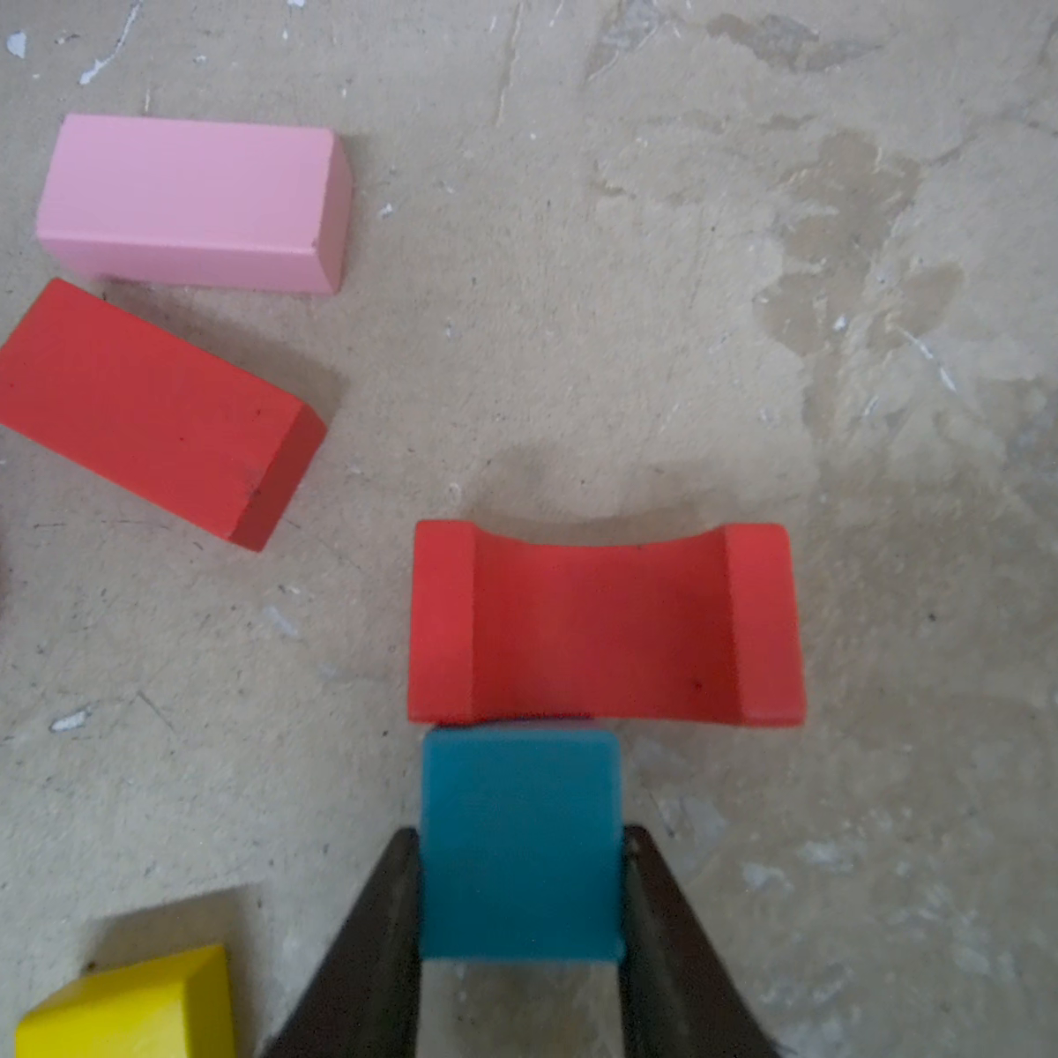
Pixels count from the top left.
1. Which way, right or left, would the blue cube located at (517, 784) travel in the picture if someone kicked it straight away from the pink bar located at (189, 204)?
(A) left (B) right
(B)
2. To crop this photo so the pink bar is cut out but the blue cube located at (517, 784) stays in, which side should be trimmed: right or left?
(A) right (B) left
(B)
